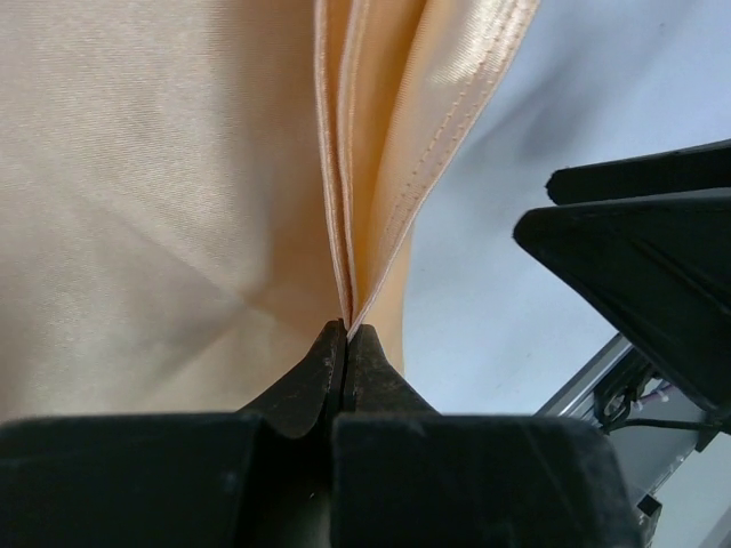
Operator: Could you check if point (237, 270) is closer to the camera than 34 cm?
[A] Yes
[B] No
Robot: [A] Yes
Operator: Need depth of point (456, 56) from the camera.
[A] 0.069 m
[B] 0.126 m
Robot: [B] 0.126 m
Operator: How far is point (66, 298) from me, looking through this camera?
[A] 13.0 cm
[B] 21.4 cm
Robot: [A] 13.0 cm
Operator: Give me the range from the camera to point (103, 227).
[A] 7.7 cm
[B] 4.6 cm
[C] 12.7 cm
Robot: [C] 12.7 cm
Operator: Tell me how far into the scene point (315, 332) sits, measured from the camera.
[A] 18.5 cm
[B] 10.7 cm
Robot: [A] 18.5 cm
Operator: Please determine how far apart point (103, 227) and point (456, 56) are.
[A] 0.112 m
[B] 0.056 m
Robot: [A] 0.112 m
